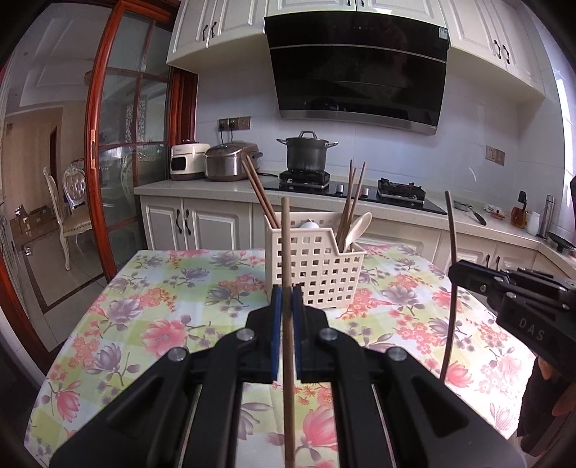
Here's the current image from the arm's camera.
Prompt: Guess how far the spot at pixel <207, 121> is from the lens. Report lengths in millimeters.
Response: Somewhere near 1414mm.

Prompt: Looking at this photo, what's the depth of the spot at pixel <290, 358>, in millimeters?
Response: 111mm.

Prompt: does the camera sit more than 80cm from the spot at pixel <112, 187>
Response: yes

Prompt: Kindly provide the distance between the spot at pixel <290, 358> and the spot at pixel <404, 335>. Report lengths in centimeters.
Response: Close to 27.5cm.

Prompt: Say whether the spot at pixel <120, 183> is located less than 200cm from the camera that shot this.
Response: yes

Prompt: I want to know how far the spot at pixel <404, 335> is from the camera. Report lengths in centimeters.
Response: Somewhere near 29.3cm.

